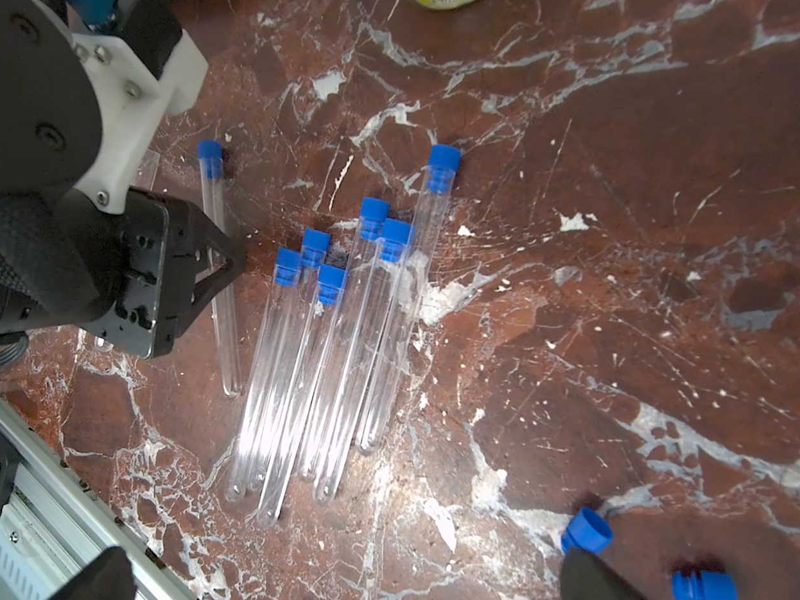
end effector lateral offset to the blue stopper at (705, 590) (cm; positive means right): 14.7
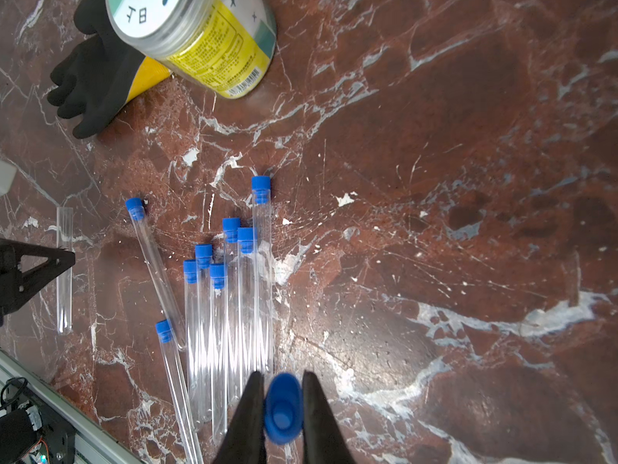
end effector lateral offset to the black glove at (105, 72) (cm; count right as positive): -19.4
